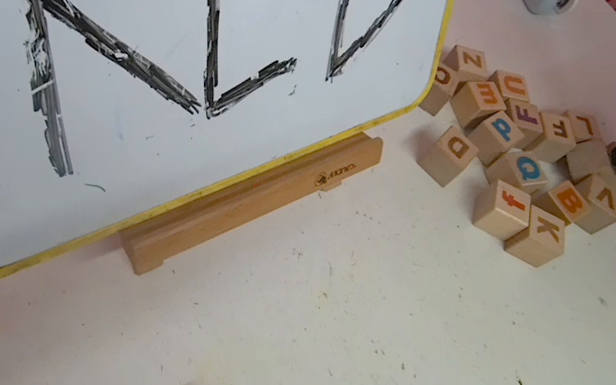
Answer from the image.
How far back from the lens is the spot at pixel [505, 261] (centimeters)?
44.7 cm
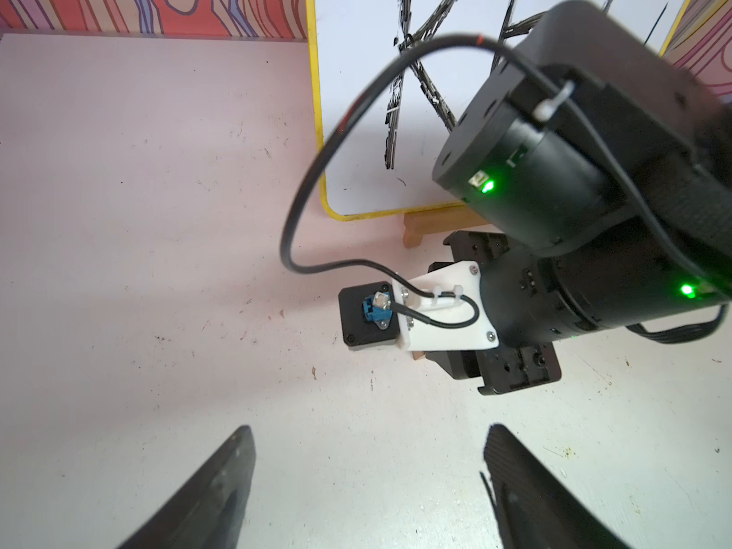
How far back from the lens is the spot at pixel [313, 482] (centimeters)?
26.2 cm
